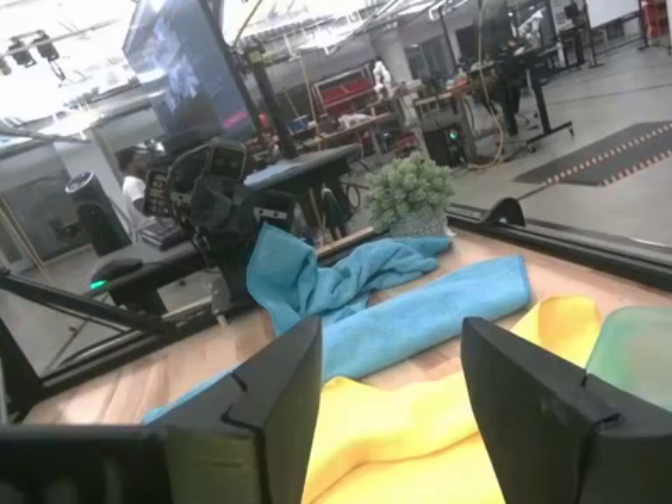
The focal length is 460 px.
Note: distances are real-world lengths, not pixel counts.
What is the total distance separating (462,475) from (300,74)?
4.634 metres

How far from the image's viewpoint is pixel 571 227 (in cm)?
265.2

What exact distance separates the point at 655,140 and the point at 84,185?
3.947 meters

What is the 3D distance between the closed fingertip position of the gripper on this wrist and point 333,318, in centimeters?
48.0

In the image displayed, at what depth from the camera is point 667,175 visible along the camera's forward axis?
2.852 m

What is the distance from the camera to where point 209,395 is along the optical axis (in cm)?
6.7

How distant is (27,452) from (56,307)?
2.489 feet

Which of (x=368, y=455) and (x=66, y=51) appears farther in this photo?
(x=66, y=51)

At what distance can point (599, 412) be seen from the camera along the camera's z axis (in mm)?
60

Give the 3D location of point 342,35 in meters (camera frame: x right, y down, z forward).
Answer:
(0.066, -2.170, 4.557)

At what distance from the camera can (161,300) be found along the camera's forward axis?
43.00 inches

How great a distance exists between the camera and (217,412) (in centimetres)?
6.2

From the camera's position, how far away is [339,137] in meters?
4.716

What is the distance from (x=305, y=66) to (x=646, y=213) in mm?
3294

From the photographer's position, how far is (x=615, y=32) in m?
5.140

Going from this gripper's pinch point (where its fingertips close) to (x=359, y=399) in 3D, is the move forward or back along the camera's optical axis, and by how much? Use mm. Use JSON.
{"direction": "forward", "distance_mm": 301}

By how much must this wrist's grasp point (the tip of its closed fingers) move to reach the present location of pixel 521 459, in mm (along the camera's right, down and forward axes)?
(18, 16, -33)

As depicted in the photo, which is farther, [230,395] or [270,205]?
[270,205]

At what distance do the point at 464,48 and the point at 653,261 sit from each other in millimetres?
4781

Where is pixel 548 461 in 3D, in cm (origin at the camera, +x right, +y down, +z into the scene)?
(3.3, 3.2, 6.8)

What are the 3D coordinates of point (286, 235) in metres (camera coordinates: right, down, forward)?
(-0.067, -0.022, 0.620)

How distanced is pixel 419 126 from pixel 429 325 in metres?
4.776

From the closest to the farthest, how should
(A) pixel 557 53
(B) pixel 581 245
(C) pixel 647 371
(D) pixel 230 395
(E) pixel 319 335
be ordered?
1. (D) pixel 230 395
2. (E) pixel 319 335
3. (C) pixel 647 371
4. (B) pixel 581 245
5. (A) pixel 557 53

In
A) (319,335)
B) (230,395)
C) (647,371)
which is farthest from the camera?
(647,371)

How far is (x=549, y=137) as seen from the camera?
15.344 ft

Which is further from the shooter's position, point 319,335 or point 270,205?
point 270,205

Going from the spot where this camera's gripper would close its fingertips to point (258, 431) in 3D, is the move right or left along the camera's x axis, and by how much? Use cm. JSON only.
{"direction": "left", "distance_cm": 2.4}
